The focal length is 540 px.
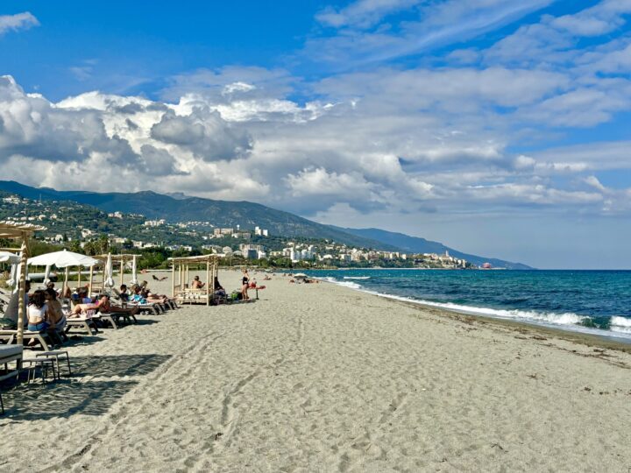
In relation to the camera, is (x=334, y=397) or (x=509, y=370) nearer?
(x=334, y=397)

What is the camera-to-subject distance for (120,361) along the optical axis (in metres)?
9.20

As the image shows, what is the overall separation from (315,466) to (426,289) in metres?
48.7

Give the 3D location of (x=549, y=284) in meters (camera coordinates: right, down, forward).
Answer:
(28.55, 5.84, 66.12)

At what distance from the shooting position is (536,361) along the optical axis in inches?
445

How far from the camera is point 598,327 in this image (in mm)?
22359

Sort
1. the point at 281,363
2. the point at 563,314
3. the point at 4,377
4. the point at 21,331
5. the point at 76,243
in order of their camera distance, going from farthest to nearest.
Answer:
the point at 76,243
the point at 563,314
the point at 281,363
the point at 21,331
the point at 4,377

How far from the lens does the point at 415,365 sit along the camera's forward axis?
9789 mm

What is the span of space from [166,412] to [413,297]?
34.7 meters

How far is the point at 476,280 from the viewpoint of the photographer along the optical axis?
7750cm

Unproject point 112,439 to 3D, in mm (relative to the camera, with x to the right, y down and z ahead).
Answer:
(-2013, 2013, 5367)

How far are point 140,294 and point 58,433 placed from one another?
14.1 metres

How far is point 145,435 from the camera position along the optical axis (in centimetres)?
551

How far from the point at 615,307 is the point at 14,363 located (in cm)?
3375

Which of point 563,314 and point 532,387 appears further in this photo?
point 563,314

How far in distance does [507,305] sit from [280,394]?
28976 mm

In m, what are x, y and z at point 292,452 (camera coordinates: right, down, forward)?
(-0.22, 2.08, 5.21)

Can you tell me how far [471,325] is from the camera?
63.4ft

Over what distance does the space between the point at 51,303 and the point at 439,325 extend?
12.1 m

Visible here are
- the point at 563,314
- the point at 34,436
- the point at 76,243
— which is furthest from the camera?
the point at 76,243

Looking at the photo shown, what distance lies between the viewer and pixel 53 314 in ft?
34.1

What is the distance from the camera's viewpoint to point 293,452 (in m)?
5.21

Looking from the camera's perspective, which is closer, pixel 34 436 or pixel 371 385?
pixel 34 436
